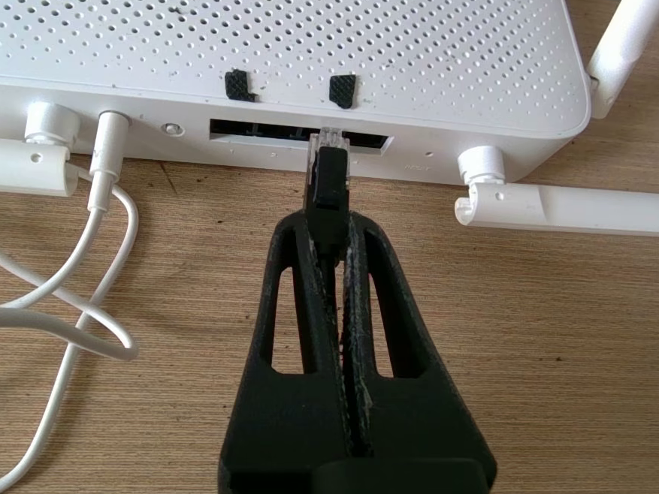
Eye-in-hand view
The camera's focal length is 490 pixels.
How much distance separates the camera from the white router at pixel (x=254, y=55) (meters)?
Roughly 0.136 meters
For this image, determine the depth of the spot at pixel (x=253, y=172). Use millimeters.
Roughly 163 millimeters
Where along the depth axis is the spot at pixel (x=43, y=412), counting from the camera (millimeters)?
Roughly 122 millimeters
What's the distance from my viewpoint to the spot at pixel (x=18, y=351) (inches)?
Roughly 5.0 inches
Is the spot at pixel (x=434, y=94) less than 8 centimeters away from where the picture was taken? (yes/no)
No
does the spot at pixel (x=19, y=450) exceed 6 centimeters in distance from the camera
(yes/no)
Yes
